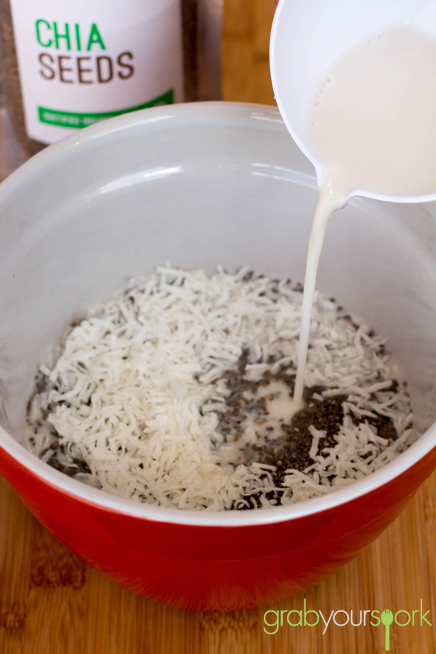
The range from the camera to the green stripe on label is 47 centimetres.
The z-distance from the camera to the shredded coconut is 43 centimetres.
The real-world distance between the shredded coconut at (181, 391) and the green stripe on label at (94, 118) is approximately 13 centimetres.
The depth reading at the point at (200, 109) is 42 centimetres.
